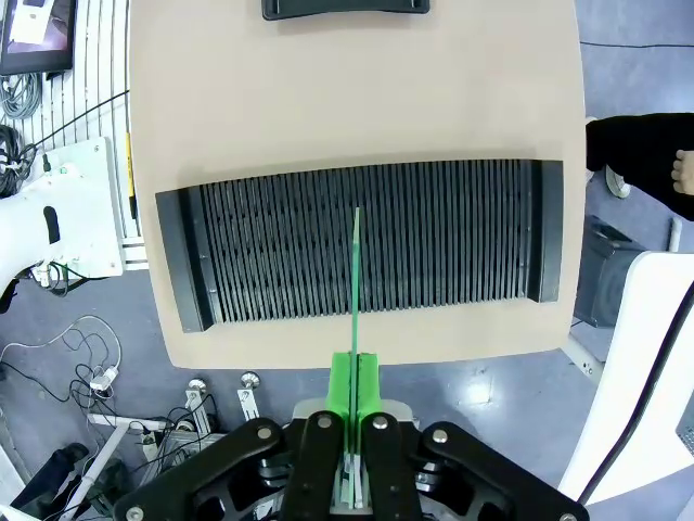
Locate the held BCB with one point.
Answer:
(355,271)

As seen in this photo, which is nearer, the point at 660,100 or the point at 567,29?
the point at 567,29

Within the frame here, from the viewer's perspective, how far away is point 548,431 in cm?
171.1

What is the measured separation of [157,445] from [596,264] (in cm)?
193.9

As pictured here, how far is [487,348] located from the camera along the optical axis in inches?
20.41

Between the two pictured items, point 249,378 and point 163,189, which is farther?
point 249,378

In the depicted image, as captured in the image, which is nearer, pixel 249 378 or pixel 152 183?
pixel 152 183

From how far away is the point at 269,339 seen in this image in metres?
0.51

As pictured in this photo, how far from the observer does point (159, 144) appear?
43.5 centimetres

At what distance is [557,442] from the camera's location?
1743 mm

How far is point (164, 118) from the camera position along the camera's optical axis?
0.42 meters

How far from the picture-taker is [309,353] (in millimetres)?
520

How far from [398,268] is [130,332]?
4.797ft

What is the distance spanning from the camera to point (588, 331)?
145.1 cm

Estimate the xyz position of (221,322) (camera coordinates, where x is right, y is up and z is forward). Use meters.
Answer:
(-0.160, -0.067, 0.478)

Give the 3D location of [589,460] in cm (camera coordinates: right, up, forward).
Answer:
(49.5, -38.7, 61.1)

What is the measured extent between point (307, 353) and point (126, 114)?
0.49 meters

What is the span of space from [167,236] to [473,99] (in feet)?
1.32

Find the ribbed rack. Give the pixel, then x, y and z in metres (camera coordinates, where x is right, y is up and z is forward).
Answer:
(457, 239), at (0.133, 0.038, 0.454)
